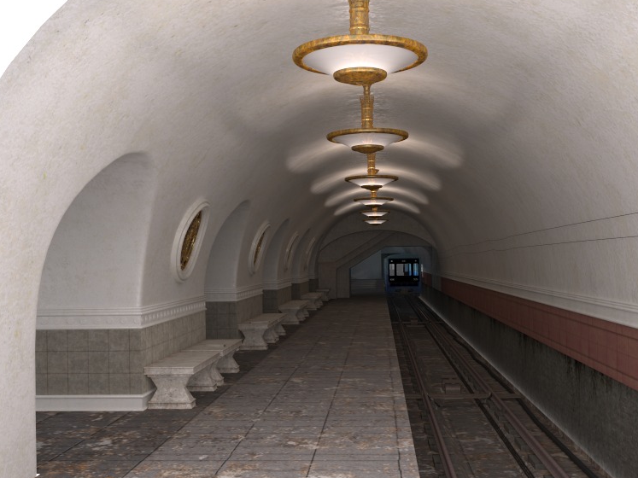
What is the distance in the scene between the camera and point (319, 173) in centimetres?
1703

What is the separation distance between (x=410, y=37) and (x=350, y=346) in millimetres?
8647

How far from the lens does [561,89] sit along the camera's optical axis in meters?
7.21

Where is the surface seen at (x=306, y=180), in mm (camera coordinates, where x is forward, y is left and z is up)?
(16901, 283, 1297)

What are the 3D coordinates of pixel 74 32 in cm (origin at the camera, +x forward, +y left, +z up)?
(502, 159, 134)

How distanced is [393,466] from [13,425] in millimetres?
3062

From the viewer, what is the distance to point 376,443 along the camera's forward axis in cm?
713

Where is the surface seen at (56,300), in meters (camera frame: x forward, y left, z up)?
(9.10, 3.13, -0.74)

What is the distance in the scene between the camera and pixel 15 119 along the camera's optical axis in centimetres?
512

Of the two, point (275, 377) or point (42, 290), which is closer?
point (42, 290)

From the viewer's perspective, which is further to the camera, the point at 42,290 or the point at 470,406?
the point at 470,406

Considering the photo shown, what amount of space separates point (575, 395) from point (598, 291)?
7.59 feet

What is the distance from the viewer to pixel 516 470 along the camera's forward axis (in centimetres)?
1012

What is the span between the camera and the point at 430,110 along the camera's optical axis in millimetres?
10941

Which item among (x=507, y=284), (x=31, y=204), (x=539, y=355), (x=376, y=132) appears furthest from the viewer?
(x=507, y=284)

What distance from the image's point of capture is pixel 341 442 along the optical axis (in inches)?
283

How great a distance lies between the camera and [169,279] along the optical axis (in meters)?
10.2

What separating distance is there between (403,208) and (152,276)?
21.8 meters

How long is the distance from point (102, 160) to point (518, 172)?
6.64m

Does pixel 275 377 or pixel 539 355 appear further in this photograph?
pixel 539 355

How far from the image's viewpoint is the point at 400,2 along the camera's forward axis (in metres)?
6.68

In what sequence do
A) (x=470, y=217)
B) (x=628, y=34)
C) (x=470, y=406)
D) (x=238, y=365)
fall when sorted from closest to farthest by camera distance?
(x=628, y=34), (x=238, y=365), (x=470, y=406), (x=470, y=217)

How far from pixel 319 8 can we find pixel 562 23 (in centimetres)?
210
